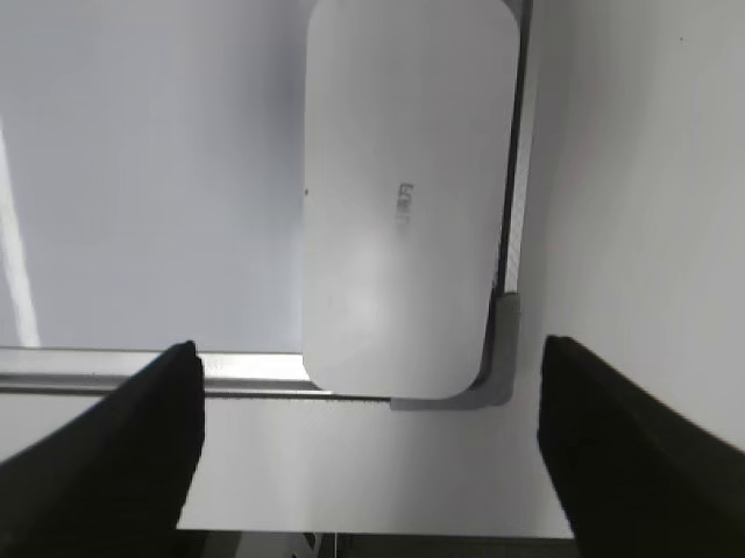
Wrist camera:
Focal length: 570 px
(1) How far from the tips of my gripper is the eraser at (402, 193)?
Solution: Close to 0.075 meters.
